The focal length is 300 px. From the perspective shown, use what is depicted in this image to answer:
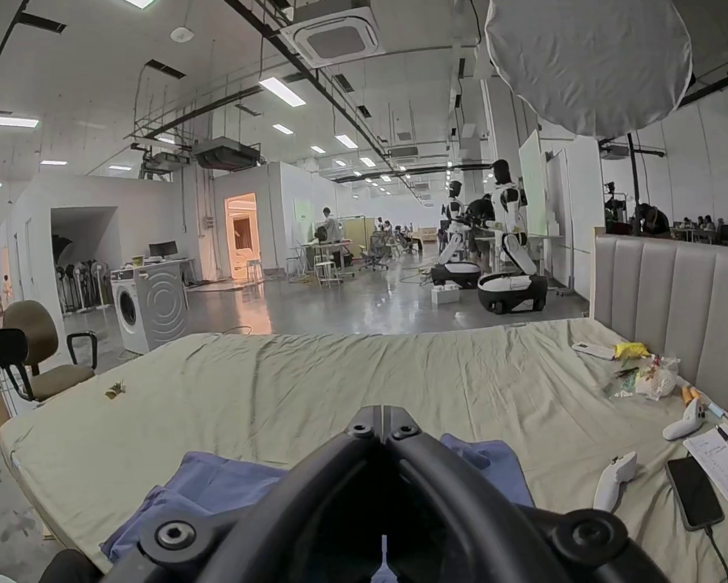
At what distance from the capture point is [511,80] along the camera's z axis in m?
0.972

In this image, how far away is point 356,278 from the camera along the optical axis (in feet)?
20.278

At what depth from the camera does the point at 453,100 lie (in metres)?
6.399

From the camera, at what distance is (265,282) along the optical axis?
22.106 ft

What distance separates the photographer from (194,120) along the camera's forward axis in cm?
646.1

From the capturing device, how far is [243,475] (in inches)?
18.57

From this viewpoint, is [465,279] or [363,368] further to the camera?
[465,279]

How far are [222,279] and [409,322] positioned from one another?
6214 millimetres

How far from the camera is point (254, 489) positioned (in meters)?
0.441

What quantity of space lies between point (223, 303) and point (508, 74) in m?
5.283

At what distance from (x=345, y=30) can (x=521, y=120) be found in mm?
4287

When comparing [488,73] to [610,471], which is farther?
[488,73]

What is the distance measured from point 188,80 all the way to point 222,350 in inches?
298.19

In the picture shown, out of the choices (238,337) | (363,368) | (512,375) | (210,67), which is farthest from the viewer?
(210,67)

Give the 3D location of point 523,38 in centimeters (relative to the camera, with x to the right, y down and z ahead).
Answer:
(60.1, -97.7, 77.7)

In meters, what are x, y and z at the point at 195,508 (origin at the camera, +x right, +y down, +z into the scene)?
(-0.290, 0.367, 0.376)

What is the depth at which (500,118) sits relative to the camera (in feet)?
16.705

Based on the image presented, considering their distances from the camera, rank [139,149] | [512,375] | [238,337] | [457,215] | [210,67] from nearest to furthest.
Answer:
1. [512,375]
2. [238,337]
3. [457,215]
4. [210,67]
5. [139,149]

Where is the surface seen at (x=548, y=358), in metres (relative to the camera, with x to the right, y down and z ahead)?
(0.554, 0.208, 0.787)

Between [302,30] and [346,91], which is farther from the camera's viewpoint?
[346,91]

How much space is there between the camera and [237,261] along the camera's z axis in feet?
25.421

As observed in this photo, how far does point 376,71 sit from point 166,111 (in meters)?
5.697

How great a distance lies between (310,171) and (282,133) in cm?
139.3
